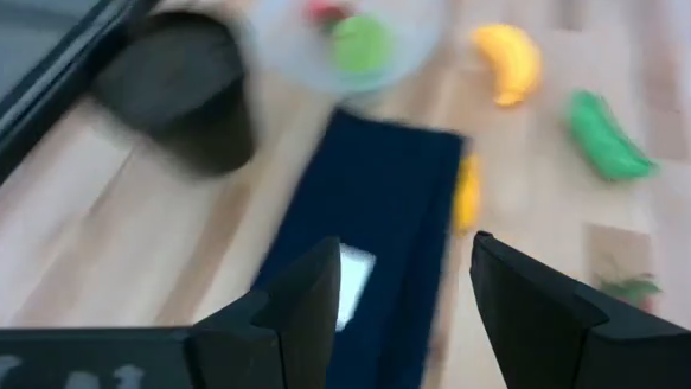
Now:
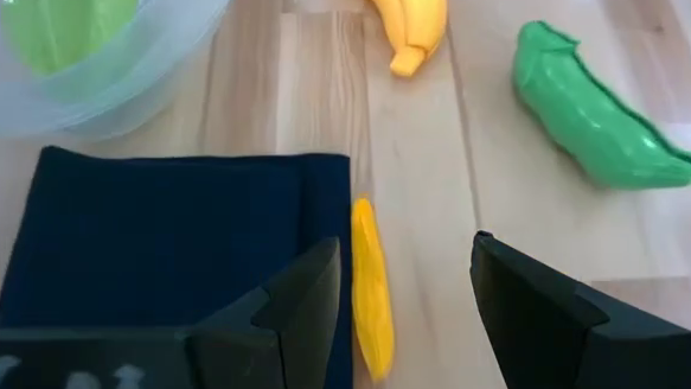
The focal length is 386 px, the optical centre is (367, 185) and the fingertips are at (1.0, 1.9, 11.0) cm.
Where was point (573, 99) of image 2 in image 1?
[589, 126]
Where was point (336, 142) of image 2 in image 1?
[461, 131]
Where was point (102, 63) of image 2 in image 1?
[368, 72]
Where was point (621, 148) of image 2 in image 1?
[610, 153]
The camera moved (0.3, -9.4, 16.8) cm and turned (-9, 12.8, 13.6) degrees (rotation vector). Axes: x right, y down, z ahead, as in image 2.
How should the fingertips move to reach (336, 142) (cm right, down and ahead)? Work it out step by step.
Match in image 1: (461, 131)
Lens distortion: small
Corrected for the turn = (461, 131) rotated by (9, -12.8, -13.6) degrees = (353, 59)
Shift in y = 59 - 142 = -83 px
Pixels from centre = 59 - 185 = -126 px
Depth = (focal length * move down - pixels from centre * move ahead) / shift = (386 * (-9.4) - (-126) * 16.8) / (-83) = (-3628.4 - (-2116.8)) / (-83) = -1511.6 / (-83) = 18.2 cm
Right of the camera = (x - centre x) * depth / focal length = (336 - 367) * 18.2 / 386 = -1.5 cm
Down from the camera = (y - centre y) * depth / focal length = (142 - 185) * 18.2 / 386 = -2.0 cm
From the fingertips = (right, down, depth) - fingertips = (-1.5, -2.0, 18.2) - (1.0, 1.9, 11.0) = (-2.5, -3.9, 7.2) cm
If I closed now, would that point be between the fingertips? no
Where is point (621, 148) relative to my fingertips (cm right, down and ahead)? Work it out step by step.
Match in image 1: (610, 153)
Lens distortion: small
Corrected for the turn = (610, 153) rotated by (9, -12.8, -13.6) degrees = (490, 54)
Shift in x = 490 - 621 = -131 px
Pixels from centre = 490 - 367 = 123 px
Depth = (focal length * move right - pixels from centre * move ahead) / shift = (386 * 0.3 - 123 * 16.8) / (-131) = (115.8 - 2066.4) / (-131) = -1950.6 / (-131) = 14.9 cm
Right of the camera ~ 10.0 cm
Down from the camera ~ -1.4 cm
From the fingertips = (right, down, depth) - fingertips = (10.0, -1.4, 14.9) - (1.0, 1.9, 11.0) = (9.0, -3.3, 3.9) cm
If I closed now, would that point be between the fingertips? no
